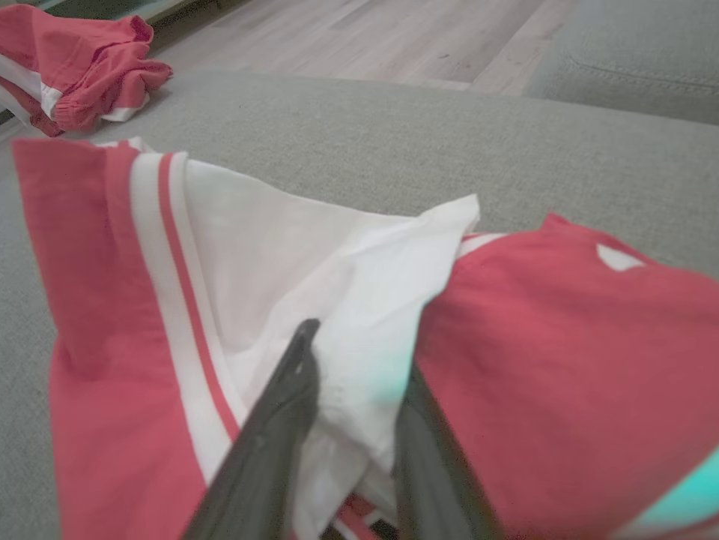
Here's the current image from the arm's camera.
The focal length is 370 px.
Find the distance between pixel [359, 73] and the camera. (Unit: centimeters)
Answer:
About 120.1 centimeters from the camera.
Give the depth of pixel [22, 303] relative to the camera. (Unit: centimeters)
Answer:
Pixel [22, 303] sits about 19.5 centimeters away.
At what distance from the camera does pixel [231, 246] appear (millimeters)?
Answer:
120 millimeters, roughly.
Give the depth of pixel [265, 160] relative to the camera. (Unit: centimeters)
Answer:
Estimated at 23.6 centimeters.
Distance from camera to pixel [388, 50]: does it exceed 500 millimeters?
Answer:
yes
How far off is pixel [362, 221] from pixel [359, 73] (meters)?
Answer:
Roughly 1.222 meters in a straight line.
